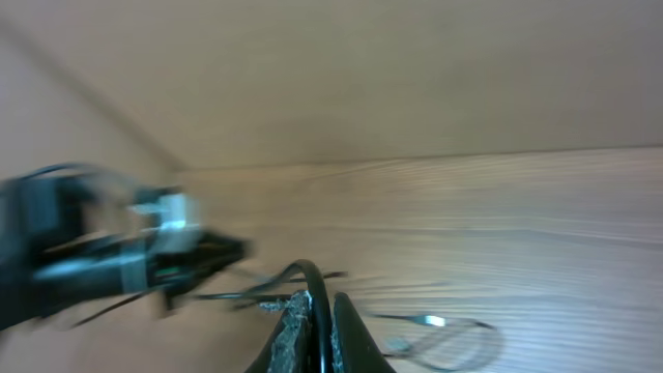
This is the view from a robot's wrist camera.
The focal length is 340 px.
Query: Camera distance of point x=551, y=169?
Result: 58.1 cm.
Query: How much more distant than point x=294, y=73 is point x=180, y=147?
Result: 34.5 cm.
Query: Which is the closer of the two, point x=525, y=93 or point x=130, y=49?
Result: Point x=525, y=93.
